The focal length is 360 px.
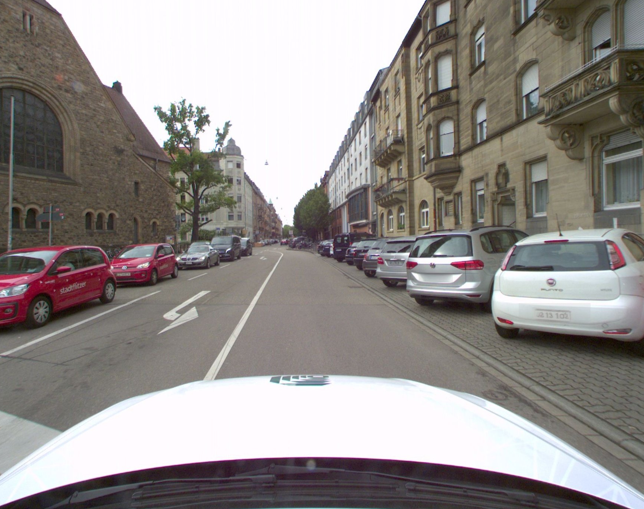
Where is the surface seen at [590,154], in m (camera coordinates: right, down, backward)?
(8.02, -2.99, -11.39)

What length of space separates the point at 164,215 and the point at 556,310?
123 ft

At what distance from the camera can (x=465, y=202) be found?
1933 centimetres

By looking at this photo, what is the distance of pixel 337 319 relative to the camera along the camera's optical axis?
23.4ft

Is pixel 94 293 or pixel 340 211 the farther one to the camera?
pixel 340 211

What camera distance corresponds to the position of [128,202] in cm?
3073

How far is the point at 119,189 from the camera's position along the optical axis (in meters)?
30.0

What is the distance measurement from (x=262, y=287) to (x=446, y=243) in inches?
230

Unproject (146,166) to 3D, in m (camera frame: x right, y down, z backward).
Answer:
(-17.38, -8.55, -33.87)

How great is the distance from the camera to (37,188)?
23.6 metres

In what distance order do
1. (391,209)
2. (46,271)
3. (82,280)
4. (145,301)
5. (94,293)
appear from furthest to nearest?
(391,209) → (145,301) → (94,293) → (82,280) → (46,271)

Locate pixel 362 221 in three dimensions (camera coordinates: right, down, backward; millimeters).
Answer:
(4825, -4040, -44184)

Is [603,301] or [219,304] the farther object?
[219,304]

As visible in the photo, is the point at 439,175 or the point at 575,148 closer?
the point at 575,148

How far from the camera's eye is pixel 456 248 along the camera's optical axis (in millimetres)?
7856

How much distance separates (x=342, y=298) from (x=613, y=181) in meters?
9.04

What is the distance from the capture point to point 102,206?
28.3m

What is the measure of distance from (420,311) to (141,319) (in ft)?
18.5

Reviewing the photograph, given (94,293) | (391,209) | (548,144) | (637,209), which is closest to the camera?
(94,293)

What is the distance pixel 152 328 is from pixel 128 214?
28.9 meters

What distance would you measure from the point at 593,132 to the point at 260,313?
11.1 metres

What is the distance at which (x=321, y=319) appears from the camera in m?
7.14

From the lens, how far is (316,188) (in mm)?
75199
